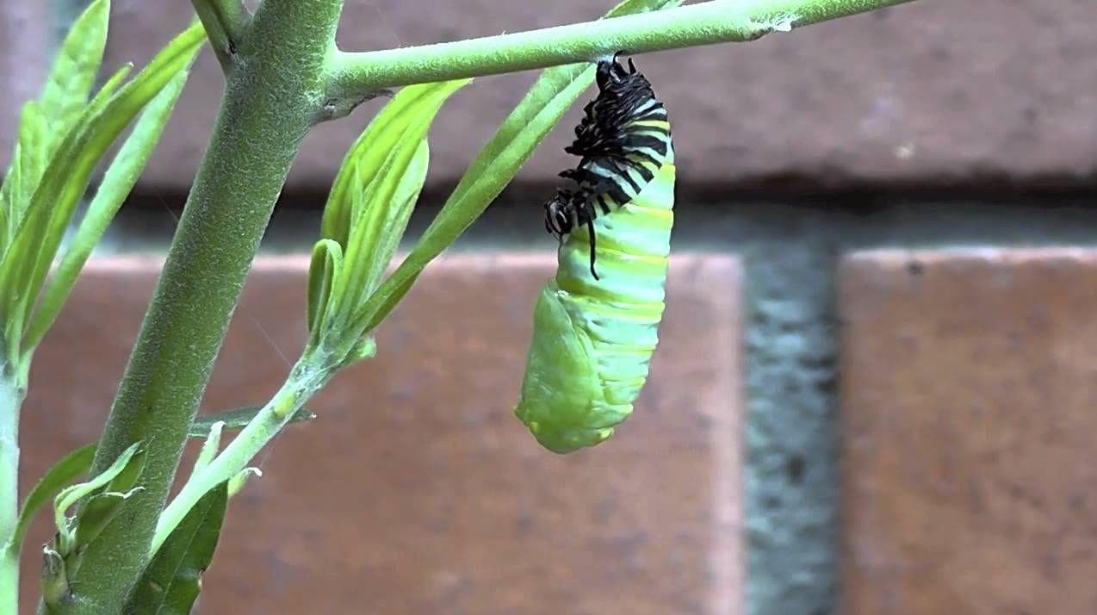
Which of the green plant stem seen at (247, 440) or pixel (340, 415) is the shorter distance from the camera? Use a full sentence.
Between the green plant stem seen at (247, 440) and pixel (340, 415), the lens is nearest to the green plant stem seen at (247, 440).
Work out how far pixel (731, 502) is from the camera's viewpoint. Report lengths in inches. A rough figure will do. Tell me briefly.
Pixel (731, 502) is at a depth of 8 inches.
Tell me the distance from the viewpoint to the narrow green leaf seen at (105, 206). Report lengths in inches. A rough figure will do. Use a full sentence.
The depth of the narrow green leaf seen at (105, 206) is 6 inches.
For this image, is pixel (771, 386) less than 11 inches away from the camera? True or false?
true
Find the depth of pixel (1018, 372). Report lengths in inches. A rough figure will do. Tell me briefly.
The distance from the camera to pixel (1018, 372) is 8 inches.
